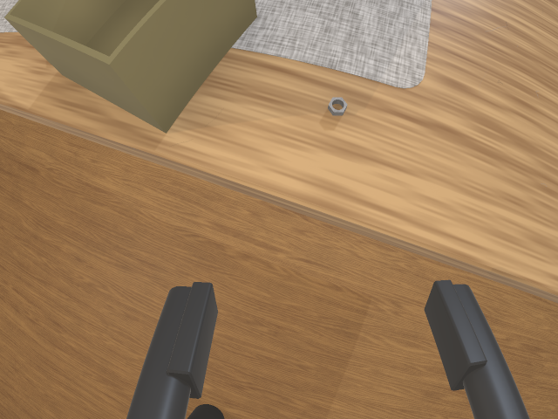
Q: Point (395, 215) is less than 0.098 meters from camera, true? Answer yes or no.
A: no
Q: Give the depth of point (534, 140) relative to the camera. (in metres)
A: about 0.185 meters
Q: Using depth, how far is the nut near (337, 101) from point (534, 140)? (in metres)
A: about 0.140 meters
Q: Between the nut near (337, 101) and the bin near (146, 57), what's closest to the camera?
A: the bin
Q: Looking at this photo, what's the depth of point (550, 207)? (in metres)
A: about 0.175 meters
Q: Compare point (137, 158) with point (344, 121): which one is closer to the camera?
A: point (344, 121)
